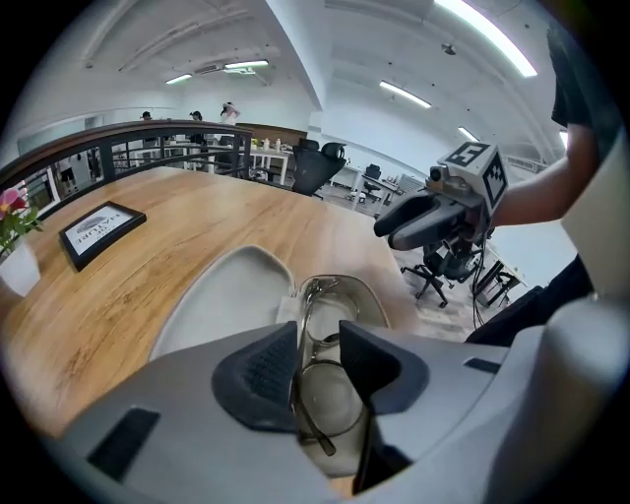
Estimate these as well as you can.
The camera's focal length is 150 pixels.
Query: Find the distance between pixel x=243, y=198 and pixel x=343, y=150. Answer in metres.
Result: 1.148 metres.
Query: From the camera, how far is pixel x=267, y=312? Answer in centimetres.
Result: 13.8 centimetres.
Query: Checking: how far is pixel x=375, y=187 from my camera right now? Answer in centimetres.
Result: 393.2 centimetres.
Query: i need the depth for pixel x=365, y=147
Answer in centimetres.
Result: 364.0 centimetres.
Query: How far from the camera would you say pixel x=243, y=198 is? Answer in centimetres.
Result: 34.8 centimetres.
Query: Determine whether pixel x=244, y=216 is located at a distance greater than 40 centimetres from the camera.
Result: No.
